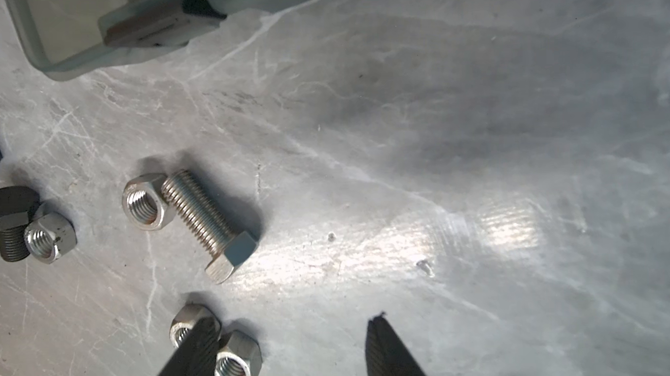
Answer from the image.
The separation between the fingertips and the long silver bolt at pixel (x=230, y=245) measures 6 cm.
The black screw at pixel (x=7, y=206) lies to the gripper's left.
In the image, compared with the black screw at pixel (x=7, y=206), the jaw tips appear lower.
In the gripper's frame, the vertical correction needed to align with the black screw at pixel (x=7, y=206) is 2 cm down.
